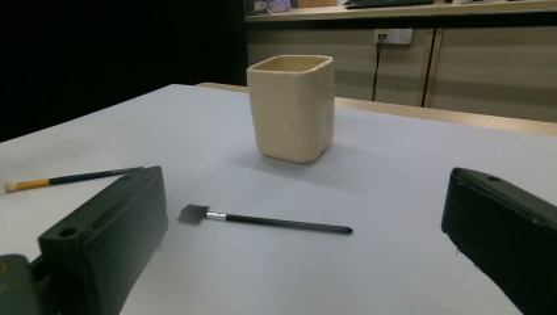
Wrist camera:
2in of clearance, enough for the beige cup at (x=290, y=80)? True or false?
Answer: False.
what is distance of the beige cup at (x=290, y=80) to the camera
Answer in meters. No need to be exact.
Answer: 0.28m.
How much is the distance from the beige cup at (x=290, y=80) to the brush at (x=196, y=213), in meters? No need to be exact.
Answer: 0.16m.
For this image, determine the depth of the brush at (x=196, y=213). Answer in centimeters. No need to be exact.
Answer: 28cm.
